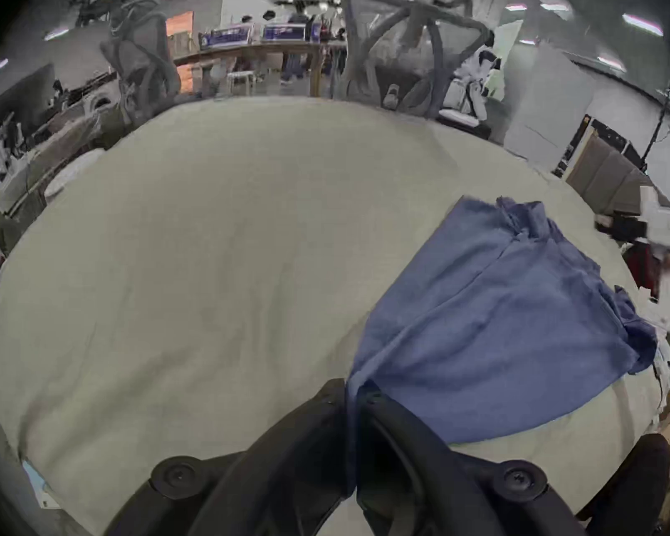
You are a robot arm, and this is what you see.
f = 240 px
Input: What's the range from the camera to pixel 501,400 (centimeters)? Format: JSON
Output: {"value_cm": 14.7}
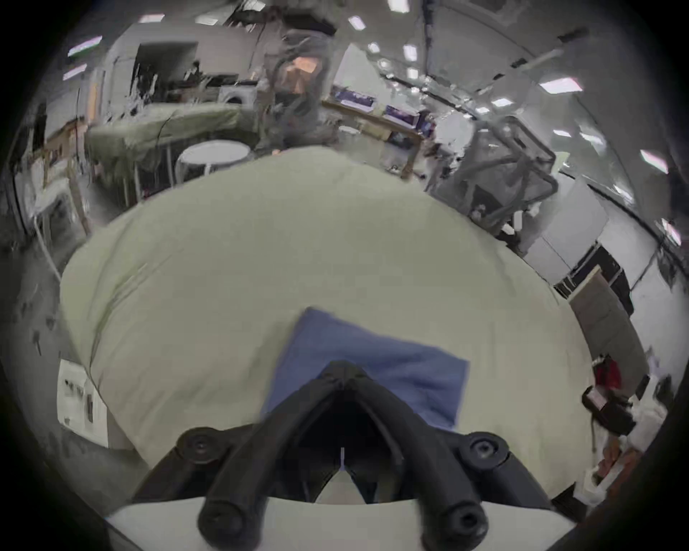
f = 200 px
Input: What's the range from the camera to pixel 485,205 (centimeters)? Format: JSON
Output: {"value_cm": 86.0}
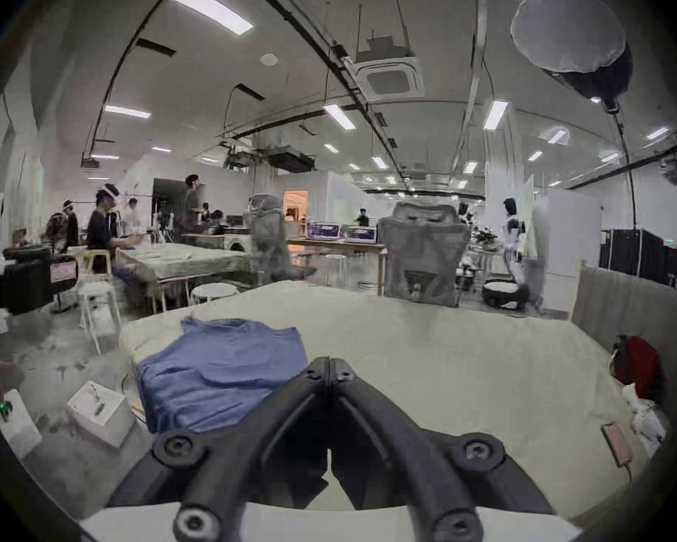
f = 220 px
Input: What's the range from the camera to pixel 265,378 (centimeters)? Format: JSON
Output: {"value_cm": 46.2}
